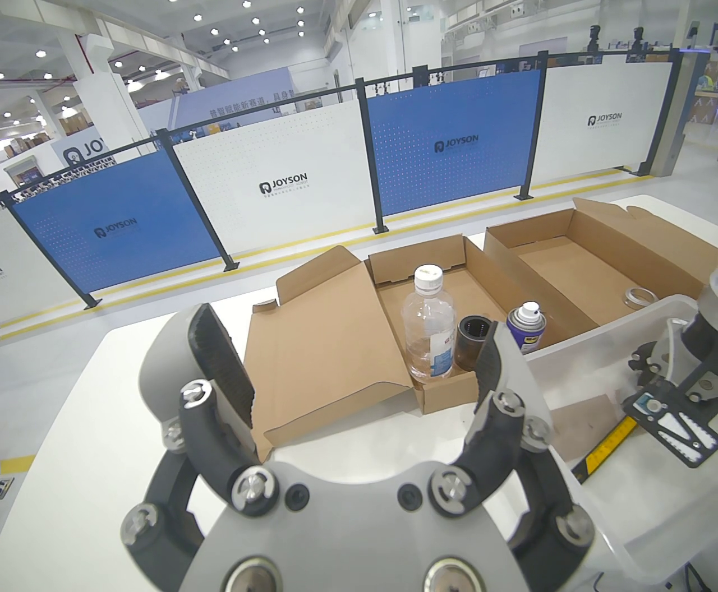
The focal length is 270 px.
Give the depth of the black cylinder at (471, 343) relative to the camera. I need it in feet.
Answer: 1.2 feet
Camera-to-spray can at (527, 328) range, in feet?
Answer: 1.1 feet
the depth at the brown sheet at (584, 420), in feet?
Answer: 1.0 feet
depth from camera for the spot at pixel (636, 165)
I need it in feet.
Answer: 8.2 feet
